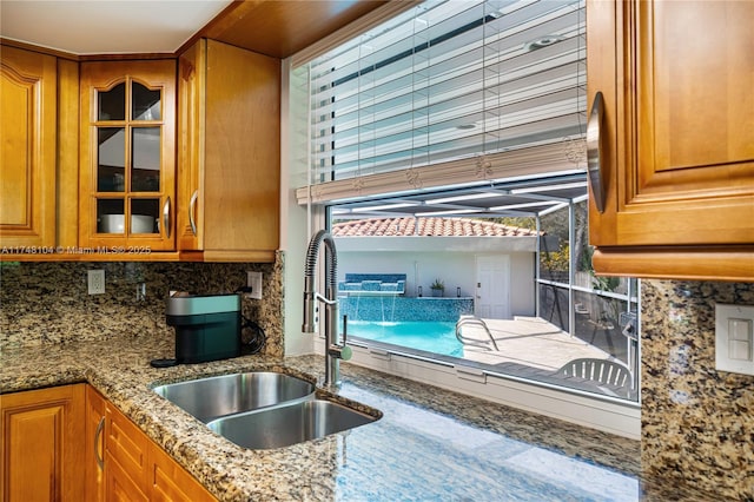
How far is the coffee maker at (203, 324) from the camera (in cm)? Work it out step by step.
Edge pixels: (165, 322), (241, 322)
True size ≈ 29.5 cm
Apparent size = 241 − 165 = 76 px
Focal length ≈ 490 px
Depth = focal length × true size ÷ apparent size = 490 × 29.5 ÷ 76 = 190.2 cm
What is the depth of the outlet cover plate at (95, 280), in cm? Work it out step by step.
Edge pixels: (96, 269), (96, 295)
True size ≈ 13.1 cm
Apparent size = 295 − 269 = 26 px
Depth = focal length × true size ÷ apparent size = 490 × 13.1 ÷ 26 = 246.9 cm
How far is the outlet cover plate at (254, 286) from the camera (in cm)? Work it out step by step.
Edge pixels: (255, 271), (254, 299)
True size ≈ 12.6 cm
Apparent size = √((255 − 254)² + (299 − 271)²) = 28 px
Depth = focal length × true size ÷ apparent size = 490 × 12.6 ÷ 28 = 220.5 cm
